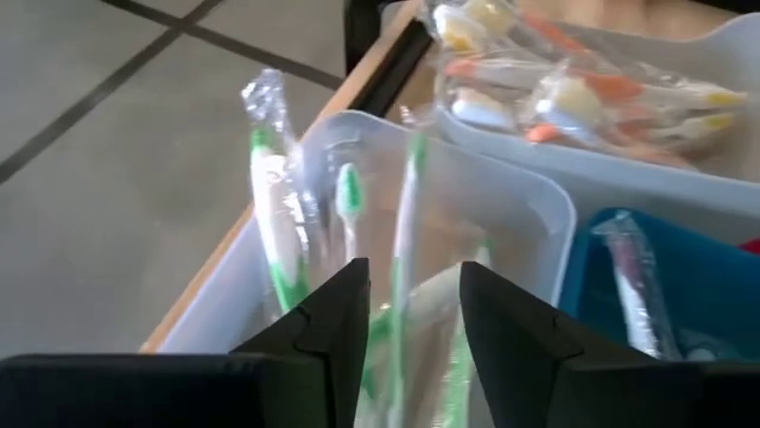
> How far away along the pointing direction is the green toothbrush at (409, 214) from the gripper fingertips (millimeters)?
Something like 67 mm.
